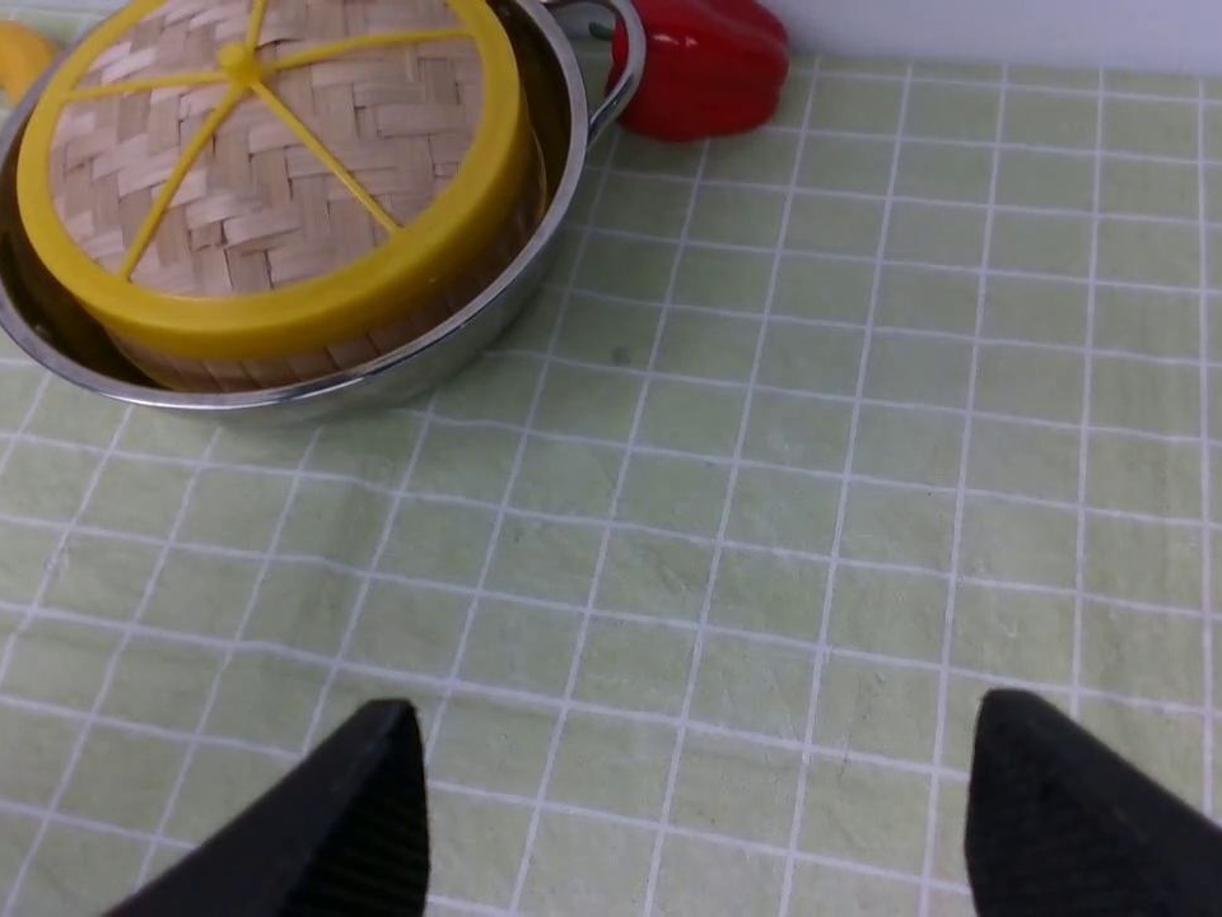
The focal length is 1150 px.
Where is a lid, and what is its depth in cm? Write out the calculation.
Pixel: (275, 161)
Edge pixels: (17, 179), (521, 179)
Apparent span = 521 - 17 = 504 px
Physical span ≈ 21.3 cm
Distance from the camera = focal length · physical span / apparent span = 1150 · 21.3 / 504 = 48.6 cm
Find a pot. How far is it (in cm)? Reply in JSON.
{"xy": [26, 301], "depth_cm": 48.6}
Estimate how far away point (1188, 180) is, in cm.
54.4
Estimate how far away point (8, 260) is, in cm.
49.3
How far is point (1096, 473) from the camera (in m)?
0.478
